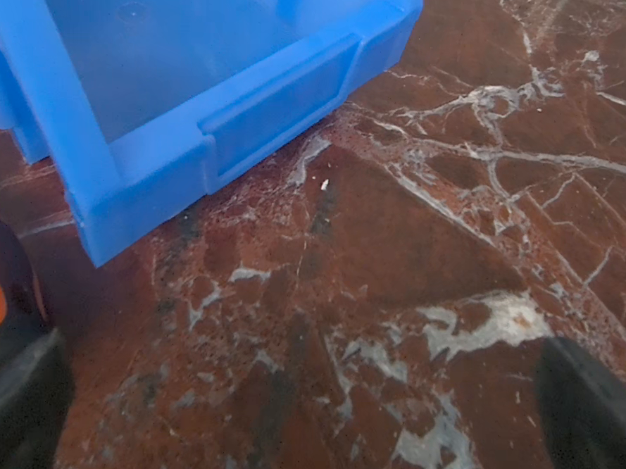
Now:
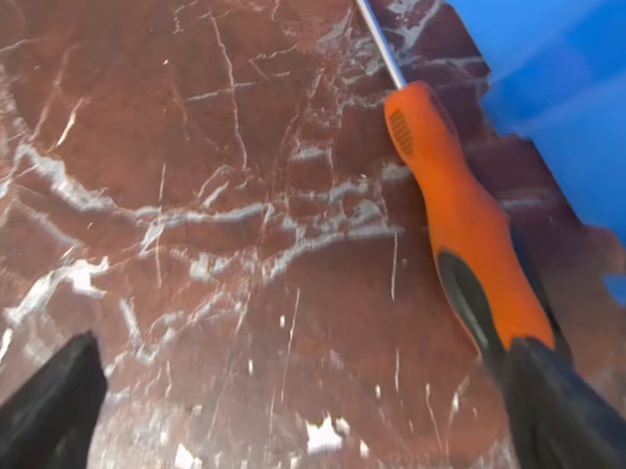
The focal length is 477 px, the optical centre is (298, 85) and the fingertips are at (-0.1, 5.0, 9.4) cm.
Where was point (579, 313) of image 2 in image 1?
[110, 324]
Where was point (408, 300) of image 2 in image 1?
out of view
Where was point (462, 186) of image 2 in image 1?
out of view
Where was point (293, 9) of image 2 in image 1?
out of view
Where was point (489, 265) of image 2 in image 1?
out of view
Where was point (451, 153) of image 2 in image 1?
out of view
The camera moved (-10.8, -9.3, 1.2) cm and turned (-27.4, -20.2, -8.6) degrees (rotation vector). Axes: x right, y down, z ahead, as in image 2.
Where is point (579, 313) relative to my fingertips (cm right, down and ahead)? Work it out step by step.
Match in image 1: (110, 324)
Lens distortion: small
Corrected for the turn = (110, 324) rotated by (27.4, 20.2, 8.6) degrees = (286, 56)
Parallax in x = 286 - 579 = -293 px
Pixels from centre = 286 - 298 = -12 px
Depth = (focal length × move right - pixels from centre × move ahead) / parallax = (477 × (-10.8) - (-12) × 1.2) / (-293) = (-5151.6 - (-14.4)) / (-293) = -5137.2 / (-293) = 17.5 cm
Right of the camera ≈ 10.4 cm
Down from the camera ≈ 7.8 cm
Offset = (right, down, depth) - fingertips = (10.4, 7.8, 17.5) - (-0.1, 5.0, 9.4) = (10.5, 2.8, 8.1) cm
Would closing now pinch that exact spot? no
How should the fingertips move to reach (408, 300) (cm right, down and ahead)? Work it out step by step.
Match in image 1: out of view, so can't triangulate
Depth by eye ≈ 17.7 cm
Right of the camera ≈ 4.1 cm
Down from the camera ≈ 7.5 cm
Offset = (right, down, depth) - fingertips = (4.1, 7.5, 17.7) - (-0.1, 5.0, 9.4) = (4.2, 2.5, 8.3) cm
Would closing now pinch that exact spot? no
